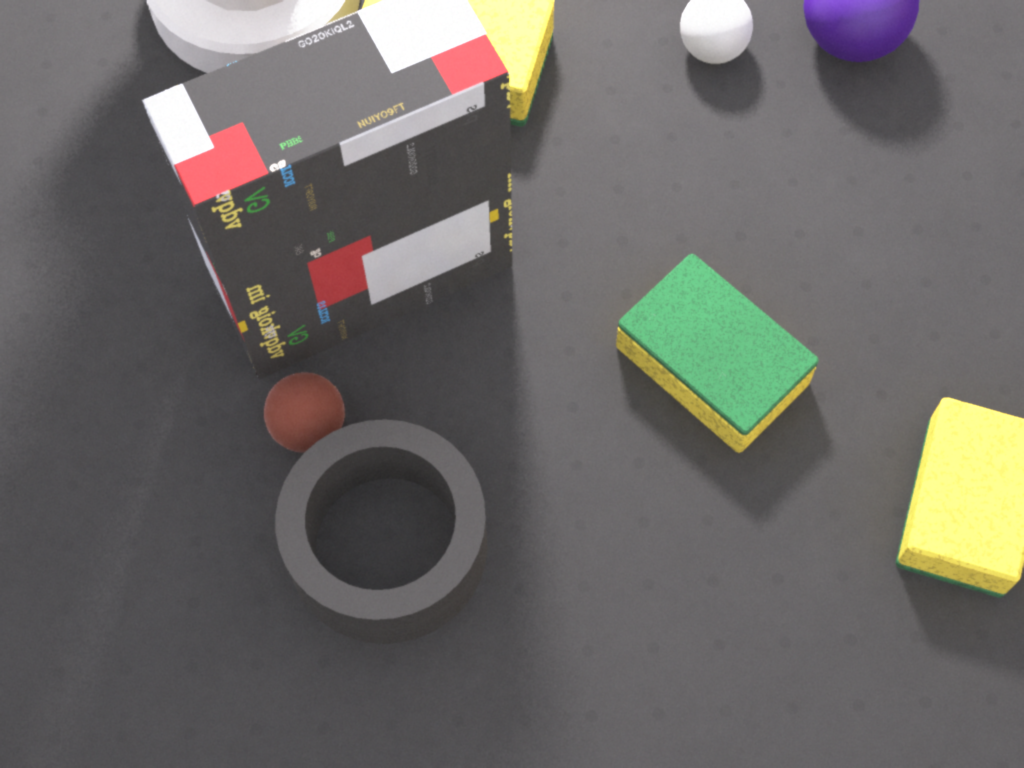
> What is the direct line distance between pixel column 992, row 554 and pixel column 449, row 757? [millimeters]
About 293 mm apart.
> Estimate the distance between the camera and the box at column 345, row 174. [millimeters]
Looks like 754 mm.
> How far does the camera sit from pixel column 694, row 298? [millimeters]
The camera is 879 mm from pixel column 694, row 298.
